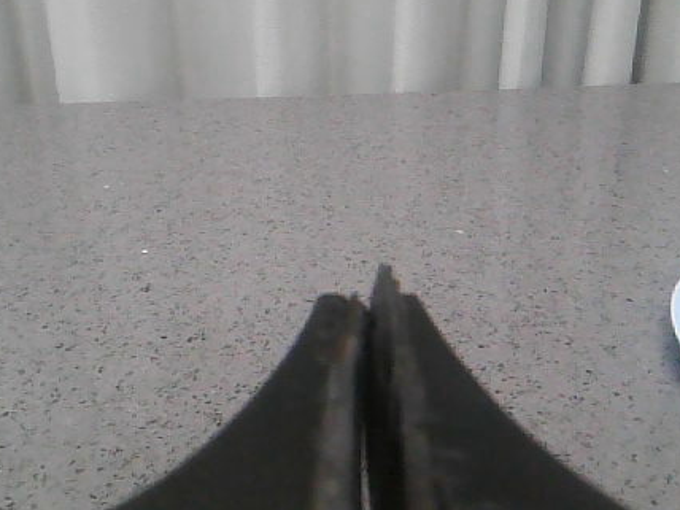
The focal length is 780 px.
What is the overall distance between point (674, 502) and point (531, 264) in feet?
0.585

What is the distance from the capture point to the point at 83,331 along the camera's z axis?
16.63 inches

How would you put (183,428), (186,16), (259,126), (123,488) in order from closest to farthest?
(123,488), (183,428), (259,126), (186,16)

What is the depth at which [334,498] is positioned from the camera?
7.0 cm

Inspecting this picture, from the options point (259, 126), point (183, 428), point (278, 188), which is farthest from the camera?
point (259, 126)

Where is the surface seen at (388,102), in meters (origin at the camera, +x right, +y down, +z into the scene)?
(0.046, -0.144, 0.725)

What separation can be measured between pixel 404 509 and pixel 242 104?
2.213ft

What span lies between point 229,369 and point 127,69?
426mm

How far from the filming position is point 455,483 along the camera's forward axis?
0.072 metres

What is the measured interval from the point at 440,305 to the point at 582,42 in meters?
0.447

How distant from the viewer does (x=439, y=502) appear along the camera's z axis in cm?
7.1

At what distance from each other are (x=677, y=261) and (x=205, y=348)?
28.3cm

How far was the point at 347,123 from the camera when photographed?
0.677m

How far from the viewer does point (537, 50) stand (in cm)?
74.5

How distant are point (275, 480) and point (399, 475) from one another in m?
0.016

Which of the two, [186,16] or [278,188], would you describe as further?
[186,16]

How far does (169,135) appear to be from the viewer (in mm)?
657

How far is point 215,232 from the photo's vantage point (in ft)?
1.675

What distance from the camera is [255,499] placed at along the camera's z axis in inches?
2.72

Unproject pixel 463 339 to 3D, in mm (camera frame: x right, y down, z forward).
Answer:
(64, 43, 407)

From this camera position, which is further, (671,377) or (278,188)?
(278,188)

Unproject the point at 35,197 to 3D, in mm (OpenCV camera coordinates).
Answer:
(-214, -41, 561)

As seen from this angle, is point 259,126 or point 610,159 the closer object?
point 610,159
